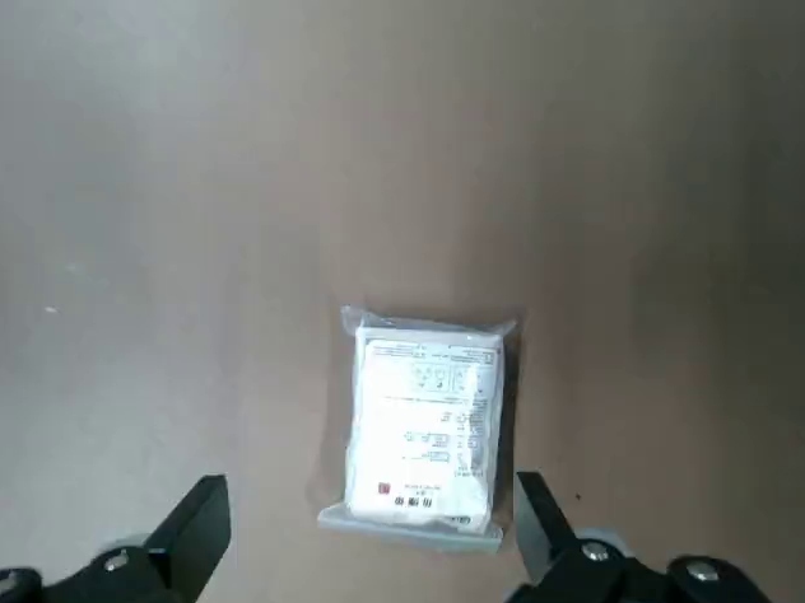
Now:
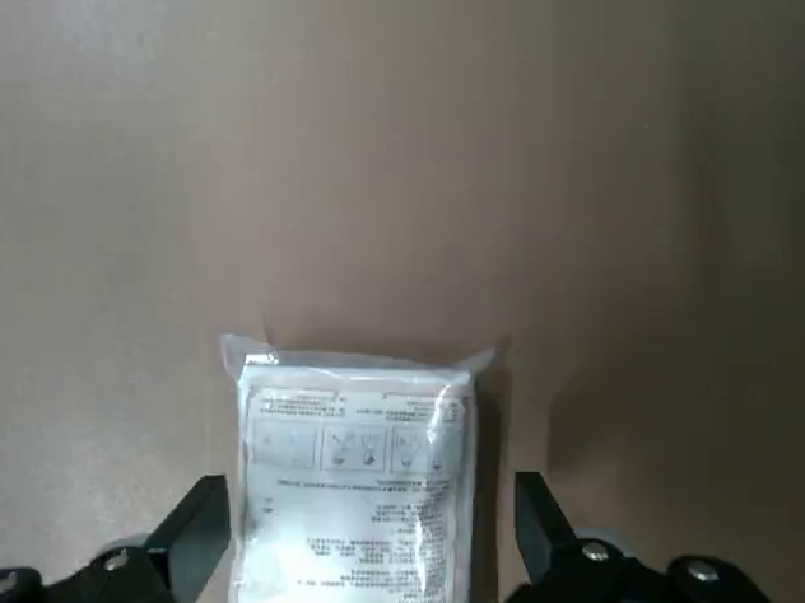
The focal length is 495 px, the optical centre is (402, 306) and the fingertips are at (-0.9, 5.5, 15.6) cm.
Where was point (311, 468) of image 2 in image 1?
[404, 389]
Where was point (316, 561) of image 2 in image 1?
[407, 445]
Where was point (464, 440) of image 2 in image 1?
[497, 375]
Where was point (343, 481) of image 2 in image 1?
[423, 397]
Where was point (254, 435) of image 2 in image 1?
[368, 369]
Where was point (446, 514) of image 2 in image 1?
[485, 420]
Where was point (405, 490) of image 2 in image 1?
[461, 403]
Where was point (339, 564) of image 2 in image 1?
[420, 447]
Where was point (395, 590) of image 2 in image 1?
[453, 464]
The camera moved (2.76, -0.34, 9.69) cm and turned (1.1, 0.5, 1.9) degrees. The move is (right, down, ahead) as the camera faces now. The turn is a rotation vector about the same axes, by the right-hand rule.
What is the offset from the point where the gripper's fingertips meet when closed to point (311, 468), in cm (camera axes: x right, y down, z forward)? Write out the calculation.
Same point in image 1: (404, 389)
Lens distortion: small
Corrected for the turn = (404, 389) rotated by (-1.1, -0.5, -1.9) degrees = (403, 399)
Parallax in x = 403 - 311 = 92 px
Pixels from centre = 403 - 402 = 1 px
Depth = (focal length * move right - pixels from centre * move ahead) / parallax = (495 * 2.76 - 1 * 9.69) / 92 = (1366.2 - 9.69) / 92 = 1356.51 / 92 = 14.7 cm
Right of the camera = (x - centre x) * depth / focal length = (311 - 402) * 14.7 / 495 = -2.7 cm
Down from the camera = (y - centre y) * depth / focal length = (468 - 306) * 14.7 / 495 = 4.8 cm
Offset = (right, down, depth) - fingertips = (-2.7, 4.8, 14.7) - (-0.9, 5.5, 15.6) = (-1.8, -0.7, -0.9) cm
If I closed now, would that point be between the fingertips? yes
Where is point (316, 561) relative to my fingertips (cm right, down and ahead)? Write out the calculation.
Same point in image 1: (407, 445)
Lens distortion: small
Corrected for the turn = (407, 445) rotated by (-1.1, -0.5, -1.9) degrees = (407, 455)
Parallax in y = 455 - 561 = -106 px
Pixels from centre = 455 - 306 = 149 px
Depth = (focal length * move down - pixels from centre * move ahead) / parallax = (495 * (-0.34) - 149 * 9.69) / (-106) = (-168.3 - 1443.81) / (-106) = -1612.11 / (-106) = 15.2 cm
Right of the camera = (x - centre x) * depth / focal length = (316 - 402) * 15.2 / 495 = -2.6 cm
Down from the camera = (y - centre y) * depth / focal length = (561 - 306) * 15.2 / 495 = 7.8 cm
Offset = (right, down, depth) - fingertips = (-2.6, 7.8, 15.2) - (-0.9, 5.5, 15.6) = (-1.7, 2.3, -0.4) cm
If I closed now, would that point be between the fingertips? no
